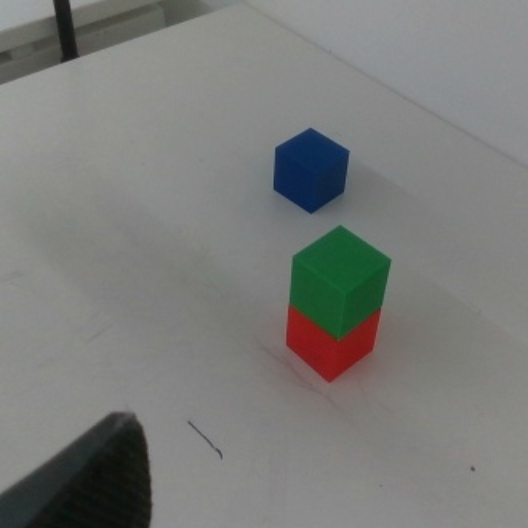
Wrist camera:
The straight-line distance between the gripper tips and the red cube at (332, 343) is 0.415 metres.
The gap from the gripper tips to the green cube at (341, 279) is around 0.379 metres.
